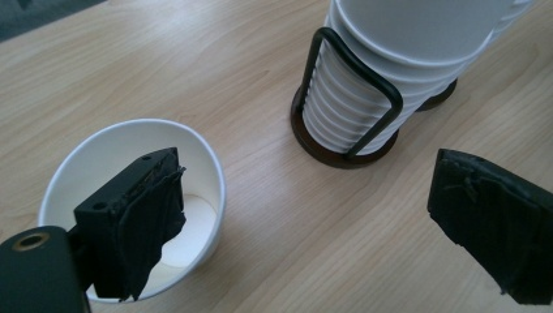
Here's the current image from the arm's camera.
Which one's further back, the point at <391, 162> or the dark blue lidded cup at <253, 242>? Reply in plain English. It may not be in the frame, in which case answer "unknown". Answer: unknown
